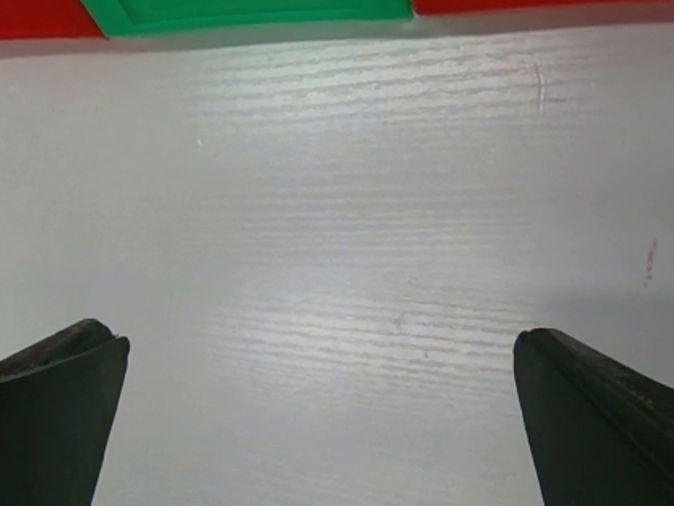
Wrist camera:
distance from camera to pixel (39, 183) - 32cm
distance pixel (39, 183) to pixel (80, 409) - 23cm
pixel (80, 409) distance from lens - 12cm
